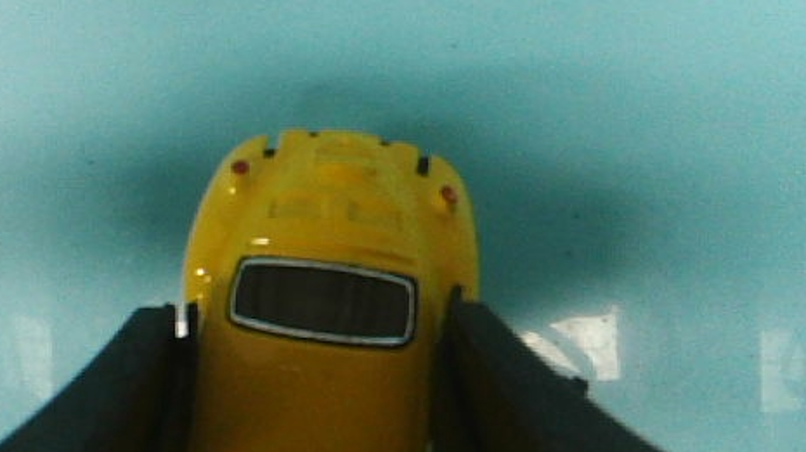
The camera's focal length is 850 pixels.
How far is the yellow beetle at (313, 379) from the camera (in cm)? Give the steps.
Actual span ≈ 3.2 cm
Edges: (197, 371), (430, 389)
Apparent span = sqrt((430 - 197)^2 + (389 - 371)^2) = 234 px
Distance = focal length * actual span / apparent span = 850 * 3.2 / 234 = 11.6 cm
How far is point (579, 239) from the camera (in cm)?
16.8
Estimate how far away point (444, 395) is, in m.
0.113
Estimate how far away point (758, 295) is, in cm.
16.6
